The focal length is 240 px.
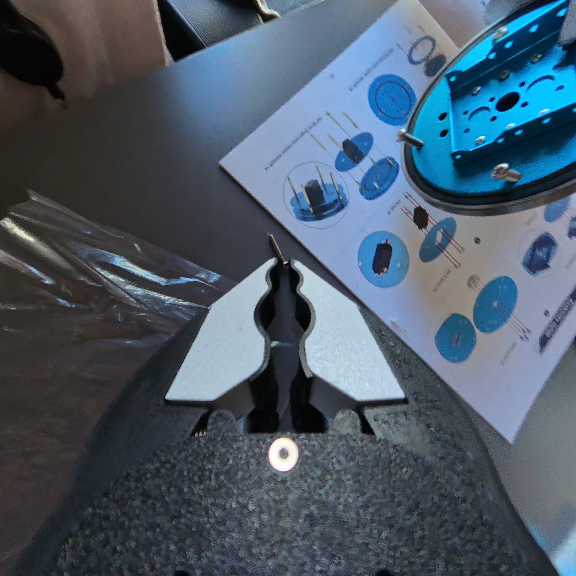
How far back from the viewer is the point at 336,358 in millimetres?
75

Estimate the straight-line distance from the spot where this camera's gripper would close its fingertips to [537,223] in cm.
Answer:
21.4

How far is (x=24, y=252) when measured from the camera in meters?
0.127

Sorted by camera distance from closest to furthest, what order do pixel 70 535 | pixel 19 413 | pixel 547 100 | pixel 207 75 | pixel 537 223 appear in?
pixel 70 535 → pixel 547 100 → pixel 19 413 → pixel 207 75 → pixel 537 223

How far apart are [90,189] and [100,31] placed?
0.101m

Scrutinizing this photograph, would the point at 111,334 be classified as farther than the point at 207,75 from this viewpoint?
No

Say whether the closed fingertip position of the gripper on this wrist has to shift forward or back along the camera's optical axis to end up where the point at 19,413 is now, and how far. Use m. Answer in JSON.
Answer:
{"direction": "back", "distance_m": 0.031}

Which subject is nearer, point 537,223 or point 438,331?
point 438,331

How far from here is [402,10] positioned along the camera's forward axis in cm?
18.7

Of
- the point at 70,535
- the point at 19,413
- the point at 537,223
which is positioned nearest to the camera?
the point at 70,535

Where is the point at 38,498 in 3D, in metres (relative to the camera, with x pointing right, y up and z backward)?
(-0.123, -0.104, -0.120)

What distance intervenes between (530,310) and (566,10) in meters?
0.182

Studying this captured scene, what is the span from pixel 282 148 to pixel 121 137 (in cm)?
9.6

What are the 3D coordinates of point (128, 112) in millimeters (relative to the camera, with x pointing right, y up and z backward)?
(-94, 104, -143)

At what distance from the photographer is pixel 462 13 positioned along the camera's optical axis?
0.195 m

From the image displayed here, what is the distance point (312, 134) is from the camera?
0.166 metres

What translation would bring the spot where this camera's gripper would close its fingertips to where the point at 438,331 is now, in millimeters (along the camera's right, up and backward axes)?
(110, -47, -23)

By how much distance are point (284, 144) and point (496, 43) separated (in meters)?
0.109

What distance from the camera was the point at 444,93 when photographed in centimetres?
12.8

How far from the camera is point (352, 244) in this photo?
6.54 inches

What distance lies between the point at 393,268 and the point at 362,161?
0.080 m

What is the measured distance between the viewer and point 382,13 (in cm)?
18.4

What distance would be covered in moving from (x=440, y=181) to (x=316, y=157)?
0.080 metres

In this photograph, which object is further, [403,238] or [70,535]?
[403,238]

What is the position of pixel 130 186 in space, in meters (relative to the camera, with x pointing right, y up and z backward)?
(-0.091, 0.059, -0.140)

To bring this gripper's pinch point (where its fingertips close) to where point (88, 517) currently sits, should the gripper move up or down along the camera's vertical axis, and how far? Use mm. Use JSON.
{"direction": "down", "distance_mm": 55}

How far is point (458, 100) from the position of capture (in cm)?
12.2
